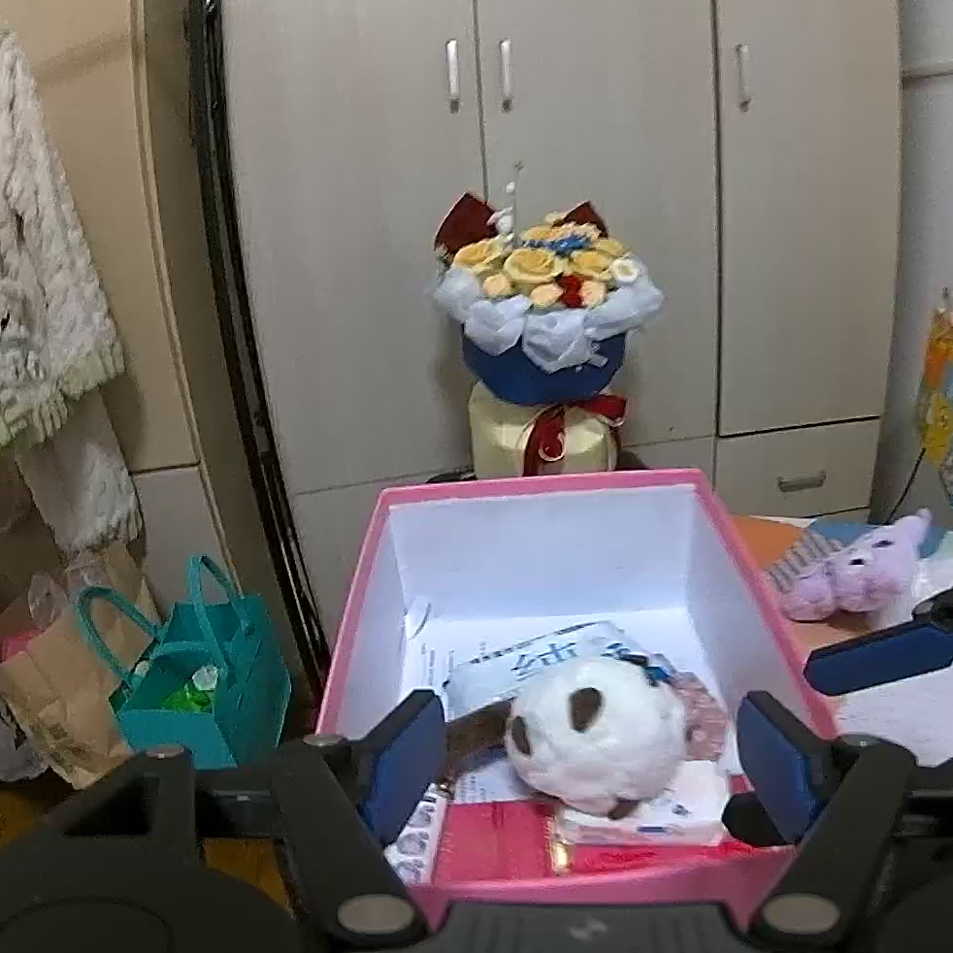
(1) Of right or left, which half of the picture lacks the colourful gift bag at pixel (255, 723)?
Solution: right
(2) Which side edge of the frame is the colourful gift bag at pixel (255, 723) farthest from: left or right?
Solution: right
